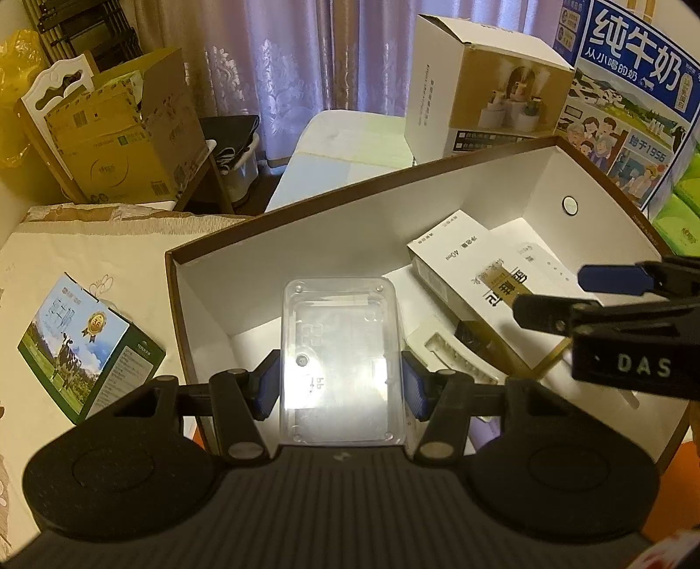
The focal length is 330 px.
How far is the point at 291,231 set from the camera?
0.191m

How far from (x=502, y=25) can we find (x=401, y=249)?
1.147 metres

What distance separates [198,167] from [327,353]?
3.298 feet

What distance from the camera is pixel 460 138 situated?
28.1 centimetres

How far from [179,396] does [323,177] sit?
1.054ft

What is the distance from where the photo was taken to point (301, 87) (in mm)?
1212

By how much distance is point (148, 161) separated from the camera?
0.722 m

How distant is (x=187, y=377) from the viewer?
127 millimetres

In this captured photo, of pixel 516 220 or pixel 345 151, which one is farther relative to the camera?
pixel 345 151

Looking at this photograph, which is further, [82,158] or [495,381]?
[82,158]

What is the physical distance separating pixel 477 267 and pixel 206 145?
1033 mm

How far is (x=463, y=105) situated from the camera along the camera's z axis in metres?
0.250

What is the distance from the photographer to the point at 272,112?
4.350 ft

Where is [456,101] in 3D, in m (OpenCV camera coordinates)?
(0.102, -0.156, 0.247)

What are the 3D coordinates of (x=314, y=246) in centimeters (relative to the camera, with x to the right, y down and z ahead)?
(-1.8, -2.0, 21.1)

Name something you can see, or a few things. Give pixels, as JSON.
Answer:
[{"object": "clear plastic case", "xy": [341, 363]}]

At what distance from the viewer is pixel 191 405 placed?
0.089 meters
